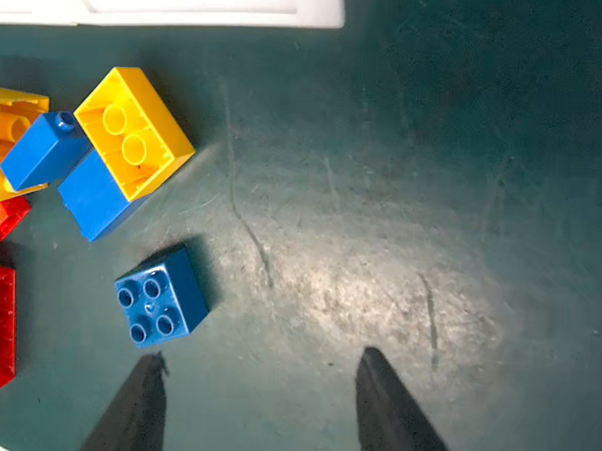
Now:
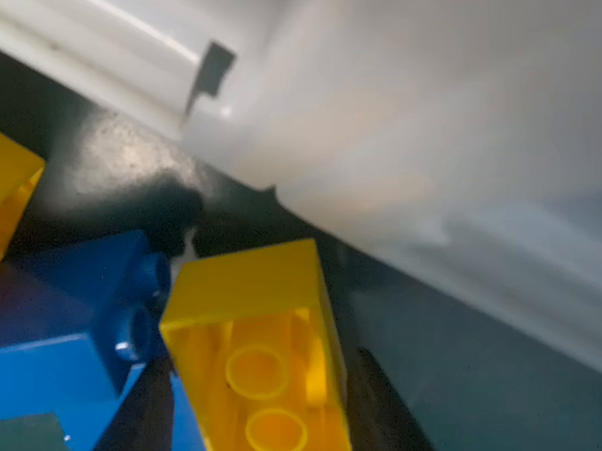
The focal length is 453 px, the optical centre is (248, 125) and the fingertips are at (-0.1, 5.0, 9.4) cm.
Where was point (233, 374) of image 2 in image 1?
[107, 125]
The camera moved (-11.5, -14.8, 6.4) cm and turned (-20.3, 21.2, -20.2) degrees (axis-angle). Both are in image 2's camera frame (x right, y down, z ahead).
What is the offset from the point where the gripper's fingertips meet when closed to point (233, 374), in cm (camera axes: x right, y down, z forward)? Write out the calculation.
Match in image 1: (107, 125)
Lens distortion: small
With the camera's turn undone = (107, 125) rotated by (20.3, -21.2, 20.2) degrees = (-91, -165)
Parallax in y = -165 - 374 = -539 px
Pixels from centre = -165 - 125 = -290 px
Depth = (focal length * move down - pixels from centre * move ahead) / parallax = (453 * (-14.8) - (-290) * 6.4) / (-539) = (-6704.4 - (-1856)) / (-539) = -4848.4 / (-539) = 9.0 cm
Right of the camera: about -0.3 cm
Down from the camera: about 4.6 cm
Offset = (right, down, depth) - fingertips = (-0.3, 4.6, 9.0) - (-0.1, 5.0, 9.4) = (-0.2, -0.4, -0.4) cm
Between the fingers? yes
